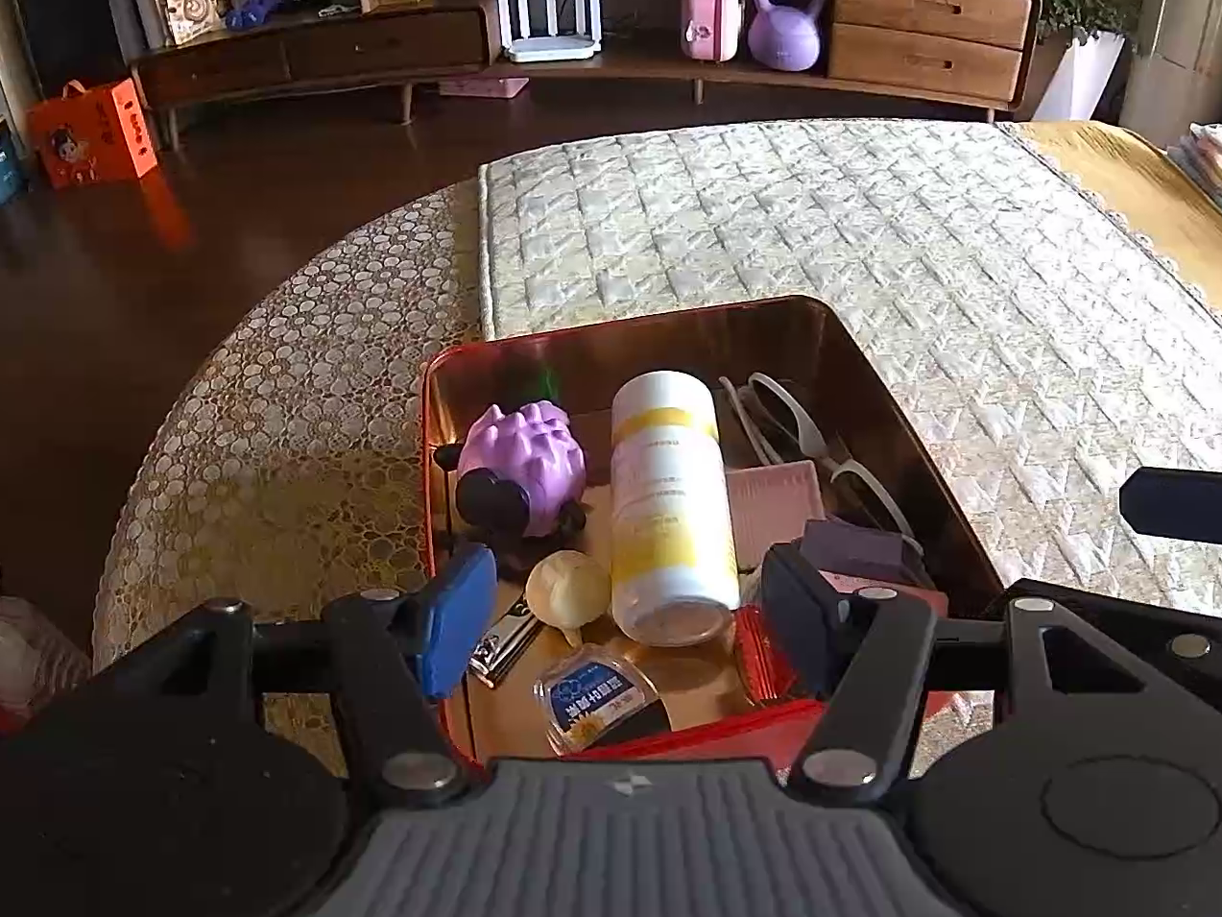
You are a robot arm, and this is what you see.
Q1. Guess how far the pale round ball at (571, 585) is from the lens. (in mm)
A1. 250

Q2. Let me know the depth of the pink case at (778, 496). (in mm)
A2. 286

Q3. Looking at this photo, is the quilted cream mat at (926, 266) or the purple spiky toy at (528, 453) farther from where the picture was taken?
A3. quilted cream mat

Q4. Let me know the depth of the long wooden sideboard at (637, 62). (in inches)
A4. 66.3

